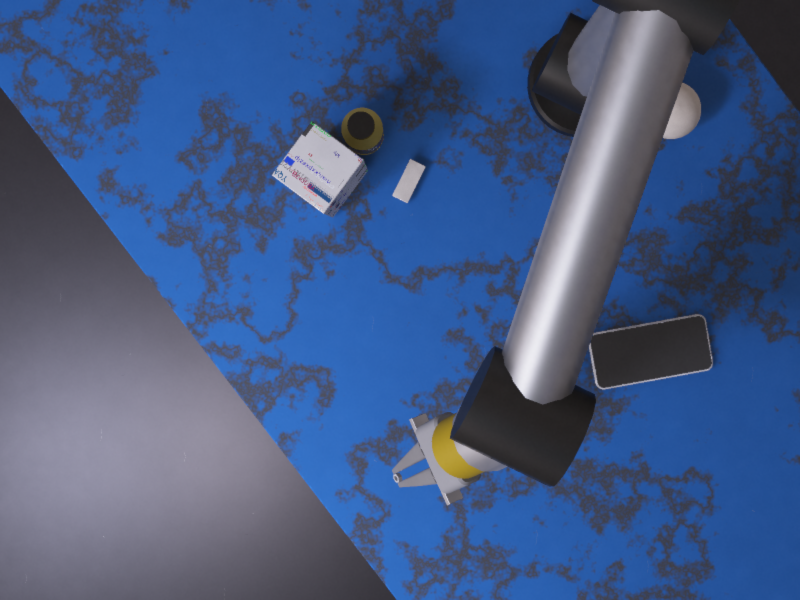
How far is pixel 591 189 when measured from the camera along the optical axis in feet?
3.62

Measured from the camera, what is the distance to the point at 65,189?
2.28 m

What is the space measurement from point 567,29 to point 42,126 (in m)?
0.63

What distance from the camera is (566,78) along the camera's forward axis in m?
1.39

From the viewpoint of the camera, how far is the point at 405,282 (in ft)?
5.06

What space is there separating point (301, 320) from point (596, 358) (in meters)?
0.35

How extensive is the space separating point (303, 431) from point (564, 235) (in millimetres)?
543

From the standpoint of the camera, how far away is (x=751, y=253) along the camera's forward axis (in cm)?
154.0

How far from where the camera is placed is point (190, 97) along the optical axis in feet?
5.03

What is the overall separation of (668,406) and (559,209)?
503 mm

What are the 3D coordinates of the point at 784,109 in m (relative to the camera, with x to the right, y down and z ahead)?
(0.456, -0.226, 1.533)

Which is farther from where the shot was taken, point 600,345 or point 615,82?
point 600,345

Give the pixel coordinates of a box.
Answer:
[321, 170]

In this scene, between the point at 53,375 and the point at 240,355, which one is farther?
the point at 53,375

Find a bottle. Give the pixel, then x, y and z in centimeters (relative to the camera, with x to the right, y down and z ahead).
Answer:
[362,131], at (-4.1, -18.3, 140.7)

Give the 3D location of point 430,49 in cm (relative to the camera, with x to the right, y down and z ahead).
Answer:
(3.6, -29.6, 153.0)

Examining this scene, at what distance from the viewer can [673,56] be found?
3.518ft

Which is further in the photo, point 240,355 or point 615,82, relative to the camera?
point 240,355

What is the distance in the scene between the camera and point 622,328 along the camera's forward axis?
1537 mm
